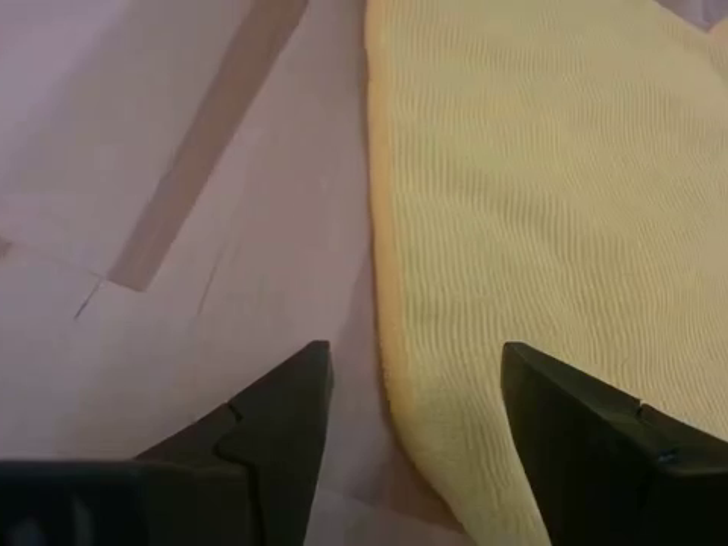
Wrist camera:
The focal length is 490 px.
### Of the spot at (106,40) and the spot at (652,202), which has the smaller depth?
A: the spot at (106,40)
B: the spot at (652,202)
A

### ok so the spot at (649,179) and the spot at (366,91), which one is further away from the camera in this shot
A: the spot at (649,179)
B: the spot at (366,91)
A

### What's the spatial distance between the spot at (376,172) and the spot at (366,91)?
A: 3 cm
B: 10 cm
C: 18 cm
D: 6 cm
A

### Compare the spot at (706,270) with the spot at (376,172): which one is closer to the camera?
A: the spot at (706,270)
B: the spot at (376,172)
B

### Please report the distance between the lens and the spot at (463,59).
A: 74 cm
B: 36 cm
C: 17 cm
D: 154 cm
C

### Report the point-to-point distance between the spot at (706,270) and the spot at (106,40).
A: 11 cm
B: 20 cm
B

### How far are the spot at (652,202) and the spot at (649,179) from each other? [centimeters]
1 cm

